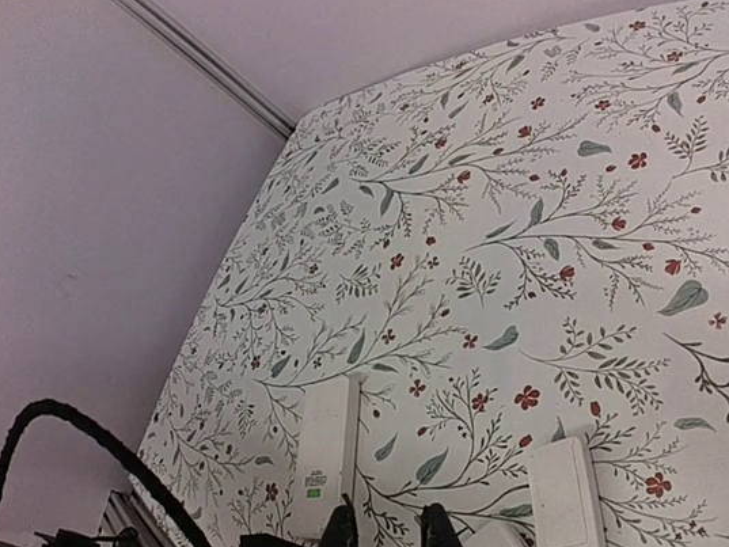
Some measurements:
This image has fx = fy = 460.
Question: How far does the camera sit from point 209,181? Reply in plain English.
Answer: Its depth is about 30.6 inches.

Question: Could you check which is nearer to the camera, point 277,523 or point 129,109? Reply in plain English.
Answer: Point 277,523 is in front.

Question: Measure the straight-line distance from point 80,277 to point 209,181. Reply in plain English.
Answer: Around 11.0 inches, point to point.

